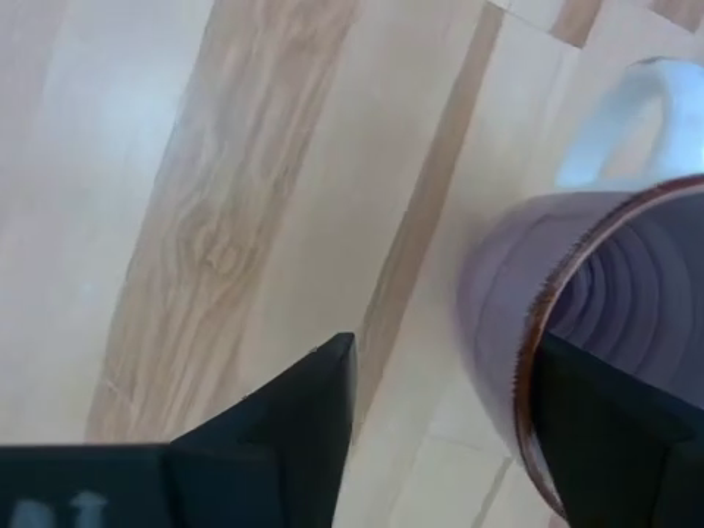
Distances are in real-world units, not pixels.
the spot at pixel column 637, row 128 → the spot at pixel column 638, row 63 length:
2.6 centimetres
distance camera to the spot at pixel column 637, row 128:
19.0 centimetres
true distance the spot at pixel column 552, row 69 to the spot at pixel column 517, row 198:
5.2 centimetres
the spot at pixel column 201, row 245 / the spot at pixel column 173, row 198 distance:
2.0 centimetres
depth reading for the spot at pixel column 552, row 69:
18.3 centimetres
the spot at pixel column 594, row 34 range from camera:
18.2 centimetres
